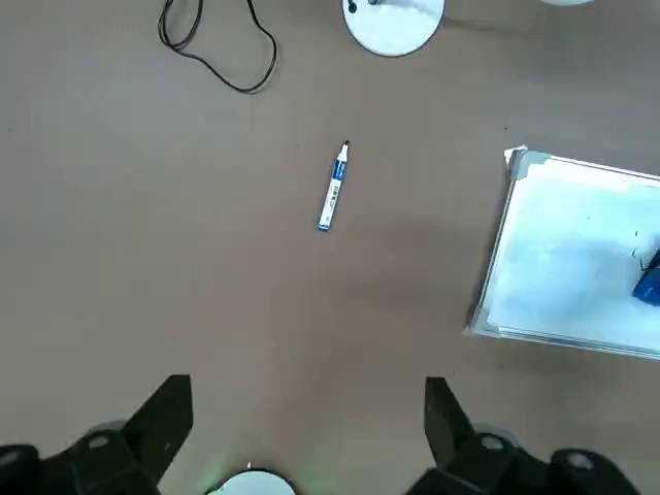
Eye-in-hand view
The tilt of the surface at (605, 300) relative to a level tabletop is 1 deg.
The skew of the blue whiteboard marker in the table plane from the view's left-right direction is 74 deg.
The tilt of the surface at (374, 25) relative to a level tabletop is 6 deg.
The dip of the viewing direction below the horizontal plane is 79 deg.
